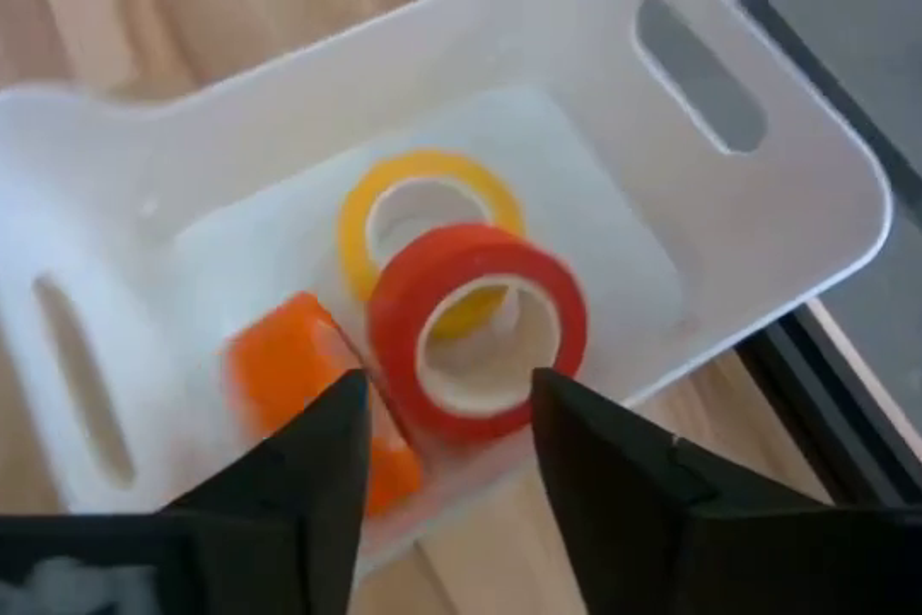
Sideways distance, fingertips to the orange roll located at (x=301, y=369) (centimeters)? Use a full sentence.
Taken left-right from the claw, the orange roll located at (x=301, y=369) is located 4.0 cm to the left.
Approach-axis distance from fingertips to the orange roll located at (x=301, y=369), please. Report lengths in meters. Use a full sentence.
The axial distance from the jaws to the orange roll located at (x=301, y=369) is 0.038 m.
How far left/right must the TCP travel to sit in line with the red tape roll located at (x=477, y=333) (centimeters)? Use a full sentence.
Compared with the fingertips, the red tape roll located at (x=477, y=333) sits off to the side by 1.0 cm to the right.
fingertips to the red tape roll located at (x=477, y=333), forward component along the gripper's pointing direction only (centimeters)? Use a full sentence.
The gripper's remaining advance to be level with the red tape roll located at (x=477, y=333) is 6.8 cm.
